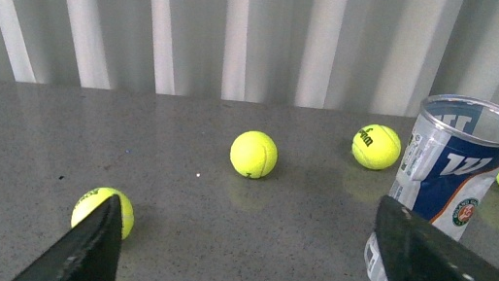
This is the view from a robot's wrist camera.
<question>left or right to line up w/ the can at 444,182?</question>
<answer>right</answer>
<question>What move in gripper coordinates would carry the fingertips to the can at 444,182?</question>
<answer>right 18.5 cm / down 12.7 cm / forward 17.6 cm</answer>
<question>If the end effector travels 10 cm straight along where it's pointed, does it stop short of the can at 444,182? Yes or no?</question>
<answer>yes</answer>
